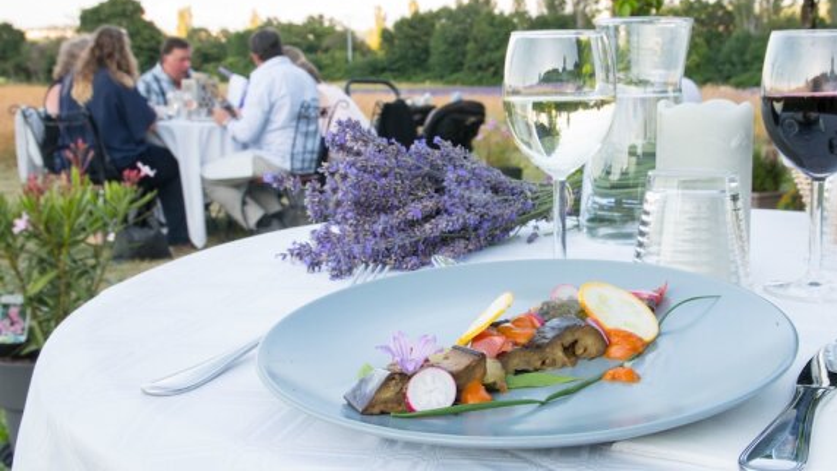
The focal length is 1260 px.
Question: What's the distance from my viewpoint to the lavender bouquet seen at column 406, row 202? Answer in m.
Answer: 1.01m.

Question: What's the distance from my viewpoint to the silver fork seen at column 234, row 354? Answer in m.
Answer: 0.74m.

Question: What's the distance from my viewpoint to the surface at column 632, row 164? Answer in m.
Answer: 1.05m.

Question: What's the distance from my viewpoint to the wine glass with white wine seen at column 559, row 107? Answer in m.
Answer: 0.87m.

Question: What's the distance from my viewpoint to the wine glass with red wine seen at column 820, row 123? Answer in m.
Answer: 0.88m.

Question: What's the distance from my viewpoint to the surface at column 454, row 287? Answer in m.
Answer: 0.85m.

